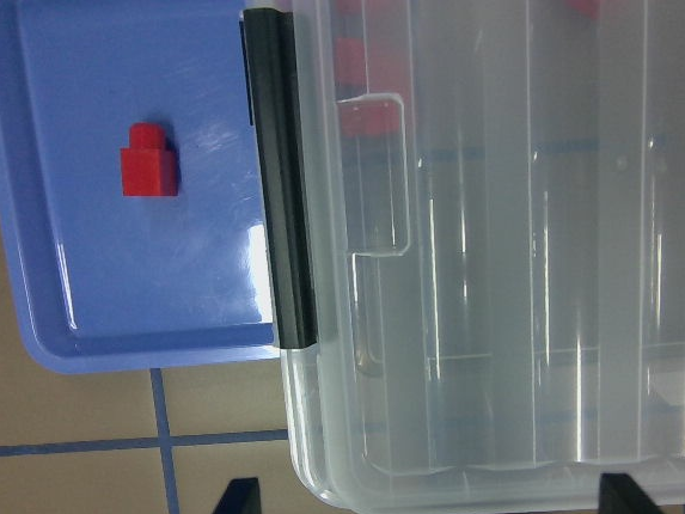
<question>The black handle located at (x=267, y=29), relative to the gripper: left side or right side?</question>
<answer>Going by the photo, left.</answer>
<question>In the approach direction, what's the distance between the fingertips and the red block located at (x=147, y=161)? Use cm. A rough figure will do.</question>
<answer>That'd be 28 cm.</answer>
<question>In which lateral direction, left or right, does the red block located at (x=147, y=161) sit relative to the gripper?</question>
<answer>The red block located at (x=147, y=161)? left.</answer>
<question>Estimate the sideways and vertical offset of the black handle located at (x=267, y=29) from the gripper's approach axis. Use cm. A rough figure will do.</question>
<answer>The gripper should go 7 cm left and 17 cm up.</answer>
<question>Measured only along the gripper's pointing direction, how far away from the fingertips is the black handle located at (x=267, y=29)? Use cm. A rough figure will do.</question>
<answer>13 cm in the pointing direction.</answer>
